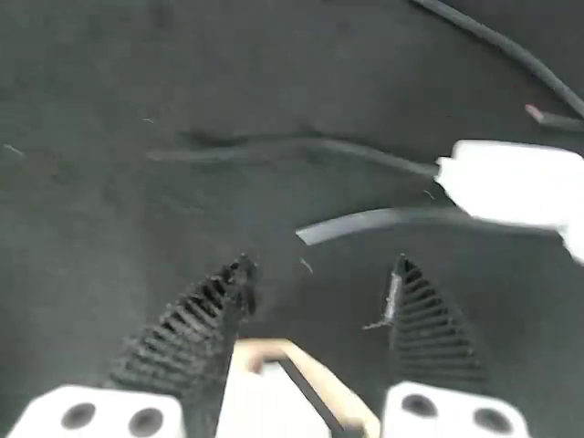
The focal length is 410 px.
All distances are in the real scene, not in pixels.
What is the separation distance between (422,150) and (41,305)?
20.9 cm

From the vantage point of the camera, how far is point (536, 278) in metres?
0.215

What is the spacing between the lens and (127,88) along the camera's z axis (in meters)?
0.181

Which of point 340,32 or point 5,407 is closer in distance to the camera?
point 340,32

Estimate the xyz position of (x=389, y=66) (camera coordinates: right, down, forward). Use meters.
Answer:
(0.039, -0.067, 0.181)

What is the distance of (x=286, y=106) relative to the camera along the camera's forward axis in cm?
18.5

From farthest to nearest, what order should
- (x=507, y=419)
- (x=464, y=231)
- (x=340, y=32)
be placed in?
(x=464, y=231), (x=340, y=32), (x=507, y=419)

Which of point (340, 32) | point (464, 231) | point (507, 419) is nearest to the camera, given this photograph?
point (507, 419)

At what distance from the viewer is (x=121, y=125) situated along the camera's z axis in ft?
0.612

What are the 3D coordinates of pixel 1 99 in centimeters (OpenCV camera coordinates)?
(-13.3, -5.3, 18.2)

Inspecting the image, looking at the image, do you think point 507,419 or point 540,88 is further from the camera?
point 540,88

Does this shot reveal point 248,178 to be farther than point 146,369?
Yes

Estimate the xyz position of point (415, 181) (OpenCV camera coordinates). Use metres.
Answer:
(0.055, -0.018, 0.197)

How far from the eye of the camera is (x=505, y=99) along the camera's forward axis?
0.186m

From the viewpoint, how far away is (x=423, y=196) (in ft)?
0.654

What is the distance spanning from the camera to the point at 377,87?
0.602 ft

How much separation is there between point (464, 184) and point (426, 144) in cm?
2.7

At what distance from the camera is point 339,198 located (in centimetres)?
19.9

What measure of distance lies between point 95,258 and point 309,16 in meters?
0.153

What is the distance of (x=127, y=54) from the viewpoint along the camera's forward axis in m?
0.177

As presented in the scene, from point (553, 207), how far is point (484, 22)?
93mm

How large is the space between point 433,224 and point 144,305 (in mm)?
154

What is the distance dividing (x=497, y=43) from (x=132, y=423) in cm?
19.3
